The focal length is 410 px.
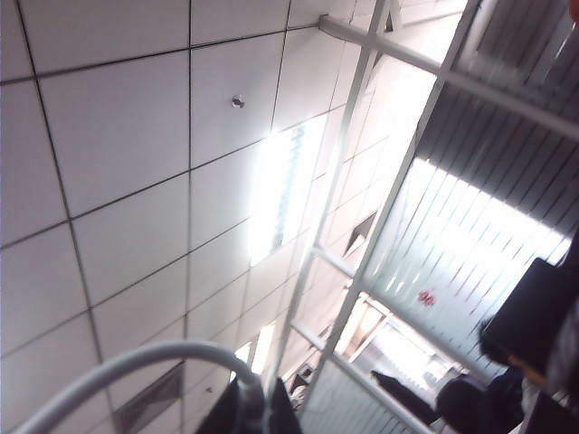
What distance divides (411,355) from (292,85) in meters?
2.722

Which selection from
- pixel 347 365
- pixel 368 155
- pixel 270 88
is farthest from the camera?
pixel 368 155

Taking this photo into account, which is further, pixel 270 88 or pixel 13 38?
pixel 270 88

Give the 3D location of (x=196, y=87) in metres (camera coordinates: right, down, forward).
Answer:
(-0.420, -0.548, 1.721)

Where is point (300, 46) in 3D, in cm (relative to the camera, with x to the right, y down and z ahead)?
(1.8, -87.5, 209.9)

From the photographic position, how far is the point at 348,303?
2.754m

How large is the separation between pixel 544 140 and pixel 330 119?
1.361 metres

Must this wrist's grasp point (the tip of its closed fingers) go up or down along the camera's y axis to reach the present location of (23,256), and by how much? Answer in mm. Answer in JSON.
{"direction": "down", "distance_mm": 102}

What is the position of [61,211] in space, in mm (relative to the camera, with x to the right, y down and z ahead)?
(-878, -27, 1542)

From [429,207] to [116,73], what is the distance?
1.558 m

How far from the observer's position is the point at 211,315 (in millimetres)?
2952

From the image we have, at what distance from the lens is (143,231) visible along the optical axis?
6.369 feet

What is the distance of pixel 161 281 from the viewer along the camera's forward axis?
227.1cm

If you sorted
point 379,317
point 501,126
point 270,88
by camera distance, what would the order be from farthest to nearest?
point 379,317, point 270,88, point 501,126

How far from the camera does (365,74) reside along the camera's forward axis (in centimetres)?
208.4

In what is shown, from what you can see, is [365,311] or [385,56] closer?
[385,56]

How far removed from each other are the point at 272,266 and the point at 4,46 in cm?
242.6

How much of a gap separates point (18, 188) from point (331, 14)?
166.1cm

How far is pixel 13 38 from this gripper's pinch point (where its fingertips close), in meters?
1.389

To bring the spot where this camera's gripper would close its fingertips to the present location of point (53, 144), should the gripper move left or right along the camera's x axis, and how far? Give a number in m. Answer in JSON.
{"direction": "left", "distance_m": 0.803}

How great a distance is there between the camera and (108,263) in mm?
1879

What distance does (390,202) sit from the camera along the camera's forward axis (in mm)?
2269

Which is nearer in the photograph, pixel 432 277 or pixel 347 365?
pixel 432 277

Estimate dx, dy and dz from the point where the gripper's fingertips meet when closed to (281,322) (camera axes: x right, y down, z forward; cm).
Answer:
(-14.8, 101.9, 407.1)

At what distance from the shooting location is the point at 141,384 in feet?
8.705

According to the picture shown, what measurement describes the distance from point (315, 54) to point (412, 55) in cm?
57.6

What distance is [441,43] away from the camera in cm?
218.3
